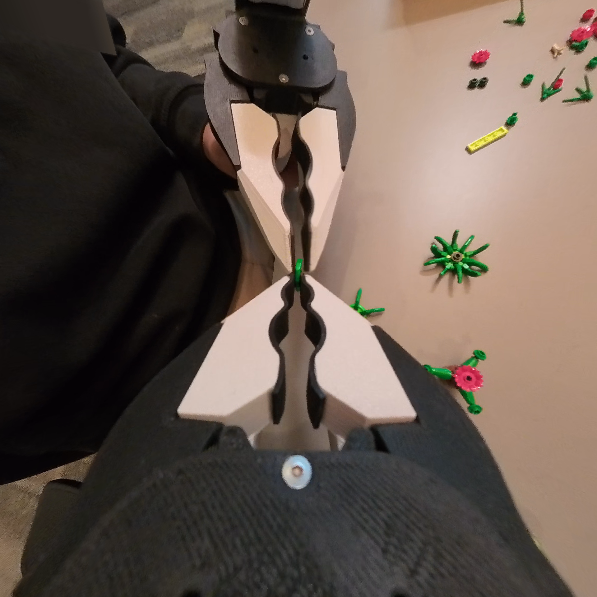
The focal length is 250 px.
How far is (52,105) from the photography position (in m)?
0.172

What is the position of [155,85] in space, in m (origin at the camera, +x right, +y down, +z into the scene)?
(-0.140, -0.209, 0.245)

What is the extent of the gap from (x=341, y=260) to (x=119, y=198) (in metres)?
0.188

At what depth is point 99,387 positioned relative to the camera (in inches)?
8.16

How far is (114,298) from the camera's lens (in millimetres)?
191

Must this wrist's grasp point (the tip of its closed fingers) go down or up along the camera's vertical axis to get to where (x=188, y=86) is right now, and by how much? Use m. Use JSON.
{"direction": "up", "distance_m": 0.186}

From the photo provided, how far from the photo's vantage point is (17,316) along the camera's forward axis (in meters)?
0.151

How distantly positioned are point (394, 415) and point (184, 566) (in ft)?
0.166

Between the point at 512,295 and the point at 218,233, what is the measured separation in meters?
0.265

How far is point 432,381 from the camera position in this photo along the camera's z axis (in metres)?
0.073

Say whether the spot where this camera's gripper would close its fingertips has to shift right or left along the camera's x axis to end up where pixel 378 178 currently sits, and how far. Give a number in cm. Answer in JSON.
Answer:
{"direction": "right", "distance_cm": 7.7}

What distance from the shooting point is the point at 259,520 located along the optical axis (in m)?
0.043

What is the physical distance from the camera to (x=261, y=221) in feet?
0.471

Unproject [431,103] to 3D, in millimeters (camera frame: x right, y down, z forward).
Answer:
(132, -194, 248)

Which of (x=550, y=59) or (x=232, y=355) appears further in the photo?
(x=550, y=59)

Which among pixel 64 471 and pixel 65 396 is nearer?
pixel 65 396

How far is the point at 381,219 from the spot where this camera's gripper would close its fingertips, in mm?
124

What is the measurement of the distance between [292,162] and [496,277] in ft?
0.616

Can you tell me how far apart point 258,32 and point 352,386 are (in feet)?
0.667

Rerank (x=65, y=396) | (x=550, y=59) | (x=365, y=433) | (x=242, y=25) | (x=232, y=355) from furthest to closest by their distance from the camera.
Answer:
(x=550, y=59) > (x=65, y=396) > (x=242, y=25) > (x=232, y=355) > (x=365, y=433)

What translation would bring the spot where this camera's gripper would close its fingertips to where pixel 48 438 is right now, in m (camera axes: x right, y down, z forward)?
(-0.218, 0.136, 0.066)

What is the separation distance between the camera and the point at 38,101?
167mm

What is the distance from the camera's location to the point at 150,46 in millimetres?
1744

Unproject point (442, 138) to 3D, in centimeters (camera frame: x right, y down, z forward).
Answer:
(13.6, -15.0, 23.5)

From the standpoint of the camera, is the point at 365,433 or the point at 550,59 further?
the point at 550,59

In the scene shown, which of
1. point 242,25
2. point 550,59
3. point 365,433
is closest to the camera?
point 365,433

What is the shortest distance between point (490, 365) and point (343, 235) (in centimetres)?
15.5
